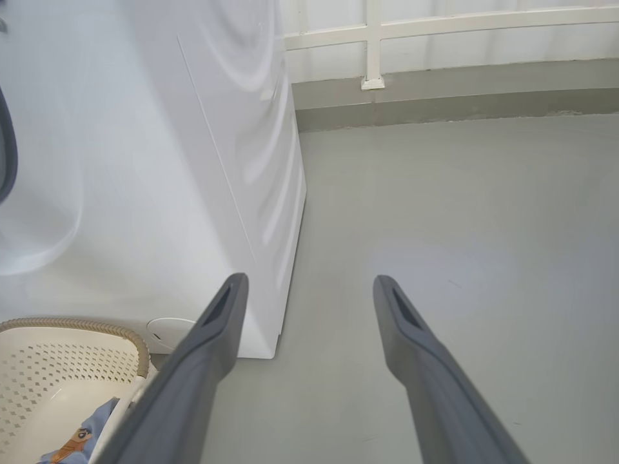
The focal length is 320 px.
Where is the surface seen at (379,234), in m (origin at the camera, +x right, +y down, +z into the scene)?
(0.131, 0.006, 0.607)

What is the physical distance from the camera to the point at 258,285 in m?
0.374

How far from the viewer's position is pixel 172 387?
64 millimetres

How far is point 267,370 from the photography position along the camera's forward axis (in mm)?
438

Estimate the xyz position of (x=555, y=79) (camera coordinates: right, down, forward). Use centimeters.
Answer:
(66.0, -40.9, 85.6)

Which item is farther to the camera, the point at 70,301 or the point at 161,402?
the point at 70,301

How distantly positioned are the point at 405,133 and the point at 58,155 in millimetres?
824

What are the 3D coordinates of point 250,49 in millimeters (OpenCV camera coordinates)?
(-65, -203, 352)

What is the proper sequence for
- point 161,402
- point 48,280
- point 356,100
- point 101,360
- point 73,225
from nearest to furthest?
point 161,402
point 73,225
point 48,280
point 101,360
point 356,100

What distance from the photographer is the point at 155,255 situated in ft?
0.967

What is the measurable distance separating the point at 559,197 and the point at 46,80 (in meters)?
0.770

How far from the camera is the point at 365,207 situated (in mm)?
676

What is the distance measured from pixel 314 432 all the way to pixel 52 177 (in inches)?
14.76

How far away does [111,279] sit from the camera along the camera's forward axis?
1.084 feet

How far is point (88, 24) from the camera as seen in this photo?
0.541 ft

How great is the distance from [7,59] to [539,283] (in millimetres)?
641

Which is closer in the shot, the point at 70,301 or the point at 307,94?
the point at 70,301

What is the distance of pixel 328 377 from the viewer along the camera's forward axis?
1.381ft

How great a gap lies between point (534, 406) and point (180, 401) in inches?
17.47

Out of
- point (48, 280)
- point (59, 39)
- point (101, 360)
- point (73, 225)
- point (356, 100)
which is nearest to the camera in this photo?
point (59, 39)

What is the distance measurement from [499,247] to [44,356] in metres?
0.712

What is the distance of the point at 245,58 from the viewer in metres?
0.337
